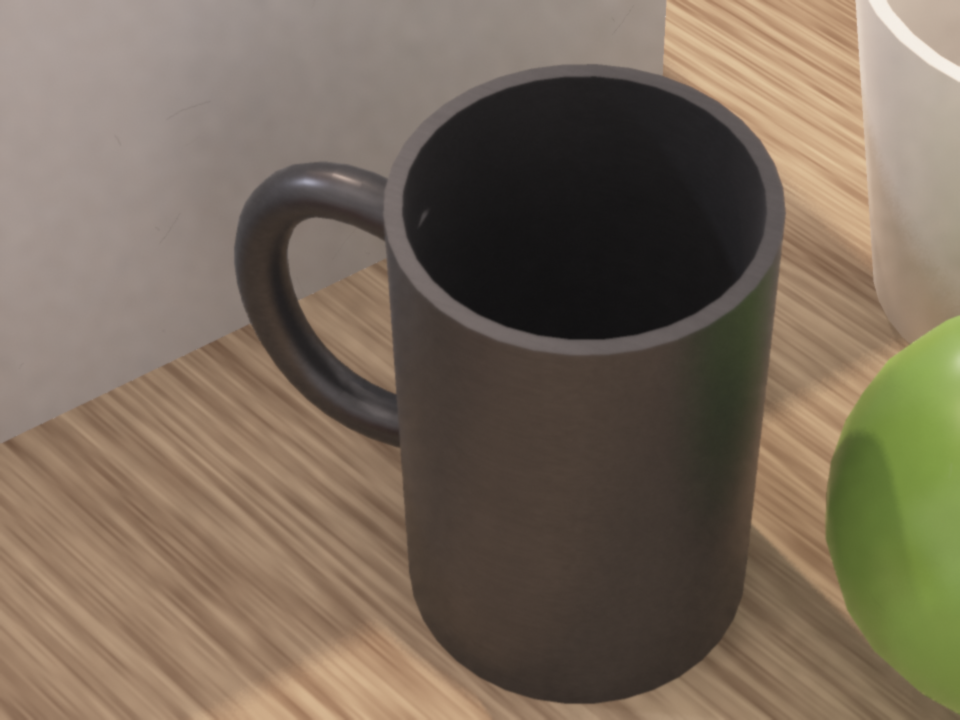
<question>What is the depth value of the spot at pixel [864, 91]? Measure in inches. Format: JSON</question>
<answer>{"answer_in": 18.5}</answer>
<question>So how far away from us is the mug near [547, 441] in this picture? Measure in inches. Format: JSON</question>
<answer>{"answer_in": 15.5}</answer>
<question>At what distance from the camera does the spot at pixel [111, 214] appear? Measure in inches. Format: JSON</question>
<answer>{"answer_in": 18.5}</answer>
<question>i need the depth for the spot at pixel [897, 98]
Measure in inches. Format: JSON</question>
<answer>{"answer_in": 17.7}</answer>
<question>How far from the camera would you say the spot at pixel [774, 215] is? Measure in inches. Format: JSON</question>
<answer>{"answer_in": 15.5}</answer>
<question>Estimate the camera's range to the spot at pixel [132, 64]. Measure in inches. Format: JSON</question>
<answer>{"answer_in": 17.6}</answer>
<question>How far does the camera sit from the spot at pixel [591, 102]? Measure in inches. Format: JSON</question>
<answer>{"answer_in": 16.6}</answer>
